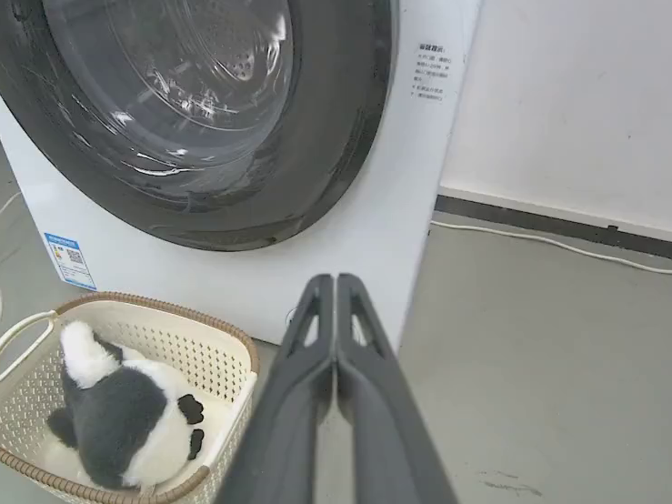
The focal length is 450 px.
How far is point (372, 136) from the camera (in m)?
0.397
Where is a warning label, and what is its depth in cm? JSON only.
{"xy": [61, 246], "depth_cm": 73.4}
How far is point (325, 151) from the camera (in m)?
0.429
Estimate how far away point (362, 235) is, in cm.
52.4
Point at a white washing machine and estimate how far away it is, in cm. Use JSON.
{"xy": [219, 75], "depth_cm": 50.4}
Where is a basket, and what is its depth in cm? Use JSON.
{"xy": [186, 339], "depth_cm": 61.6}
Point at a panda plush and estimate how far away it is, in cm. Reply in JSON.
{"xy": [126, 418], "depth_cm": 50.8}
